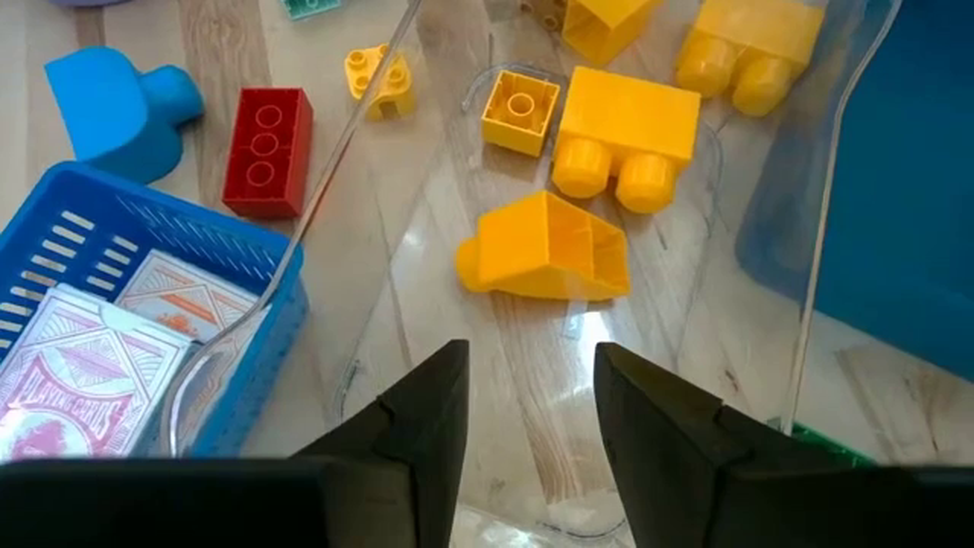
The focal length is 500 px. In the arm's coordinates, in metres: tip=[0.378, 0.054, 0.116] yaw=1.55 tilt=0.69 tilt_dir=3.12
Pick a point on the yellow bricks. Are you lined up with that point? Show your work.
Yellow bricks: at (611, 137)
Spot straight below the gripper: (510, 408)
Error right in the picture ≈ 0.046 m
Error up in the picture ≈ 0.121 m
Picture right, in the arm's axes = (cos(yaw), sin(yaw)) = (cos(1.55), sin(1.55)) = (0.021, 1.000)
Picture up, in the arm's axes = (-sin(yaw), cos(yaw)) = (-1.000, 0.021)
Move = error right * picture right + error up * picture up = 0.046 * (0.021, 1.000) + 0.121 * (-1.000, 0.021) = (-0.120, 0.049) m
Target = tip + move = (0.378, 0.054) + (-0.120, 0.049) = (0.258, 0.103) m
Length of the move = sqrt((-0.120)^2 + 0.049^2) = 0.130 m
Lined up (within 0.02 m)? 0.130 >= 0.02, so no
